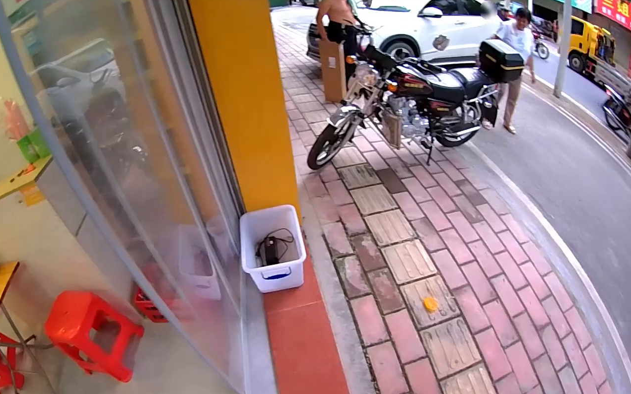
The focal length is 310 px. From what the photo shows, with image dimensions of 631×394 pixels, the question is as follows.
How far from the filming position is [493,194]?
2.285 meters

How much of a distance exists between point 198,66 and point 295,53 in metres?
5.391

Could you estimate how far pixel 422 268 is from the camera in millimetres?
1752

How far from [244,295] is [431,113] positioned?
77.69 inches

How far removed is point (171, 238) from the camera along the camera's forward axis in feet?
3.574

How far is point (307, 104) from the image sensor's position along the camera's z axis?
3721 millimetres

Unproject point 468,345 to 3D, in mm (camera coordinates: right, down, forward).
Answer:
(851, 742, 1347)

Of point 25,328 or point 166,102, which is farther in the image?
point 25,328

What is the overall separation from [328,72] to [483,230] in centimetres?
252.8

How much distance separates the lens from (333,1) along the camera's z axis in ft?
9.643

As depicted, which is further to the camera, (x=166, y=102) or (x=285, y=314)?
(x=285, y=314)

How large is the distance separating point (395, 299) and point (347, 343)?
1.220 ft

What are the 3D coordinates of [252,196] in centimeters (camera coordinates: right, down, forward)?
(-37.9, -0.6, 181.4)

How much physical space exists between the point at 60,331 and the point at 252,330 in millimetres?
992

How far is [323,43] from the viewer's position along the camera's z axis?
11.167ft

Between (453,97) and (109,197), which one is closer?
(109,197)

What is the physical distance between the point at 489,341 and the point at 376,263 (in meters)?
0.840

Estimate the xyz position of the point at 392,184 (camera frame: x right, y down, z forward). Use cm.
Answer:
(61.2, -11.1, 237.5)

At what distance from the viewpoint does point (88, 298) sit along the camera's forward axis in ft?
3.562

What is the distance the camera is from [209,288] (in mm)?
1237

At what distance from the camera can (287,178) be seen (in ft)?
5.774
